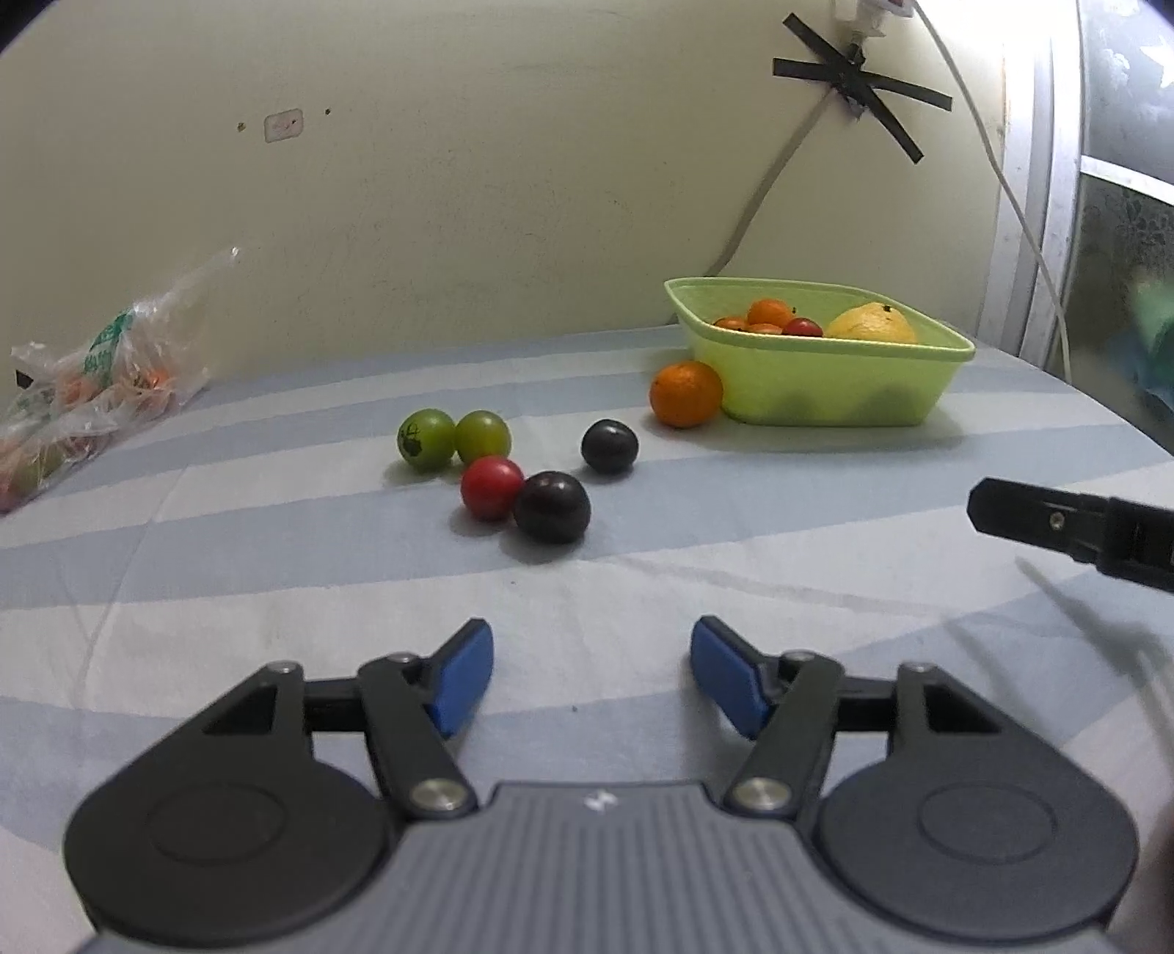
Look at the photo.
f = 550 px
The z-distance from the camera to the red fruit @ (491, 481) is 8.2 in.
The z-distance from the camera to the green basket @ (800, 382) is 10.2 in.
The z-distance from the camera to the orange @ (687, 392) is 10.5 in.
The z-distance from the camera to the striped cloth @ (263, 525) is 8.6 in.
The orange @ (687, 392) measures 1.5 in across.
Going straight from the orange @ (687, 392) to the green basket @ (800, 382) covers 2.3 in.
